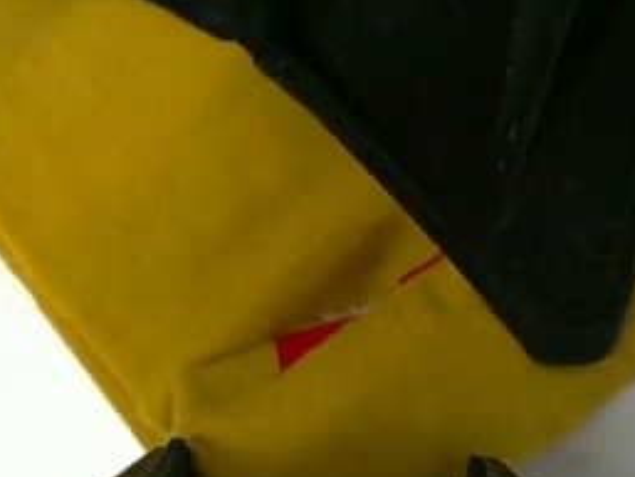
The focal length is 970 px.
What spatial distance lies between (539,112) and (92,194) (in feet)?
0.314

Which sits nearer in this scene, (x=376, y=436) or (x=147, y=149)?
(x=376, y=436)

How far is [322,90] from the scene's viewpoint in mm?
118

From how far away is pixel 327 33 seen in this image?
0.116 m

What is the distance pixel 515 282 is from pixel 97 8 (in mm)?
102

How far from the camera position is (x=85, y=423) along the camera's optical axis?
0.184 m

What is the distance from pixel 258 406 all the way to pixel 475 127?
62 mm

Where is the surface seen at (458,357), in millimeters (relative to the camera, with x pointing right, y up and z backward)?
(23, -20, -158)

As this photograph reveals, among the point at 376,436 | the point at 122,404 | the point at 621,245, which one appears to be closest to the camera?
the point at 621,245

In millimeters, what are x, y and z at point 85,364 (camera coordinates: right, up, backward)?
(-44, -24, -184)

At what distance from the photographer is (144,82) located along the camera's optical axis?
0.190 metres

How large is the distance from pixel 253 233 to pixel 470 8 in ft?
0.254

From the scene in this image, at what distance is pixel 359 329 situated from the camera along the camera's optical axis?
0.528ft

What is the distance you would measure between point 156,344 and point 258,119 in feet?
0.151

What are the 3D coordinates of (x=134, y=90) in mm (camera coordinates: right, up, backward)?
(-34, 28, -190)

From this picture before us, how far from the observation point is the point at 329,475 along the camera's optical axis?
0.159m

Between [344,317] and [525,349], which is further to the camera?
[344,317]

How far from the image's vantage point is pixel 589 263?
13.8 cm

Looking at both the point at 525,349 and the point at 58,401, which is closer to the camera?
the point at 525,349

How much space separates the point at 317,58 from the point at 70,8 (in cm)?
9.2

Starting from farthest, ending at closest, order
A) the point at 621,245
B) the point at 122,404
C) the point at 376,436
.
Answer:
the point at 122,404 > the point at 376,436 > the point at 621,245

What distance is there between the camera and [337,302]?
180 mm

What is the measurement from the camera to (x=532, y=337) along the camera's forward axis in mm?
145
